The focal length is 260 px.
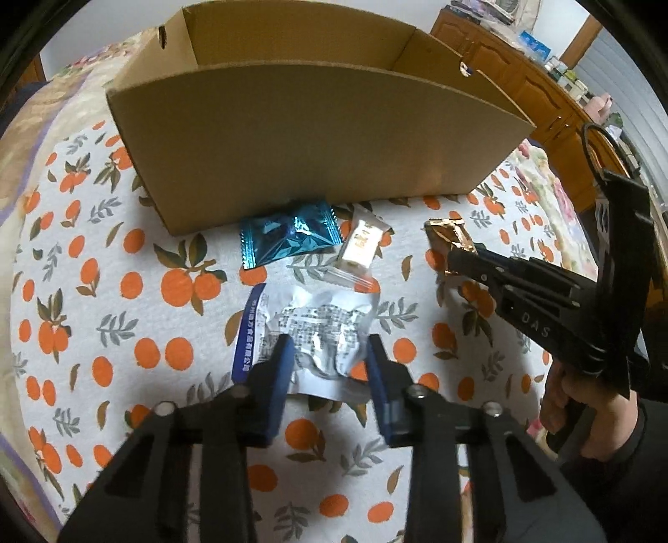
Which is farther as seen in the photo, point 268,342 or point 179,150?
point 268,342

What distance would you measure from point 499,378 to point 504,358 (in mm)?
21

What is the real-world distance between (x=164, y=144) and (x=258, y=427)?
12.1cm

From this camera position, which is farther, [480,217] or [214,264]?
[480,217]

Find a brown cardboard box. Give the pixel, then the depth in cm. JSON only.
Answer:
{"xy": [301, 138], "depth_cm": 12.0}

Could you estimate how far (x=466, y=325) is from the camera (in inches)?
7.79

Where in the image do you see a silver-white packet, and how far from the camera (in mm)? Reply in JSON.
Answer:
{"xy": [309, 321], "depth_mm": 129}

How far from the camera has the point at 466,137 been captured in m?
0.152

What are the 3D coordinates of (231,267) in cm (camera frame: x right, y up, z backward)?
(-6.9, 0.7, -16.7)

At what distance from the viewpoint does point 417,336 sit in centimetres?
18.3

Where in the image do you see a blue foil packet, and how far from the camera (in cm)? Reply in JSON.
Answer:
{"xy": [288, 240], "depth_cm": 17.3}

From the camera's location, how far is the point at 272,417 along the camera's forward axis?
0.224 ft

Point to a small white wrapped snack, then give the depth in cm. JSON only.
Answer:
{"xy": [360, 247], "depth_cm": 18.0}

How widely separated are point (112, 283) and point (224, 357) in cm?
10.4

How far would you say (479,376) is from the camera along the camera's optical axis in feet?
0.602

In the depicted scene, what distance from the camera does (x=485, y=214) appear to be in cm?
26.2

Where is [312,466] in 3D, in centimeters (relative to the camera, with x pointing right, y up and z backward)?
(-1.2, -12.0, -13.1)

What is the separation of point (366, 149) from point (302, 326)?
112 mm

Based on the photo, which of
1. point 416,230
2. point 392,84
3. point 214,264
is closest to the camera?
point 392,84

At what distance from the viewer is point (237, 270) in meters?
0.167

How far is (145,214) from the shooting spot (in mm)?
162
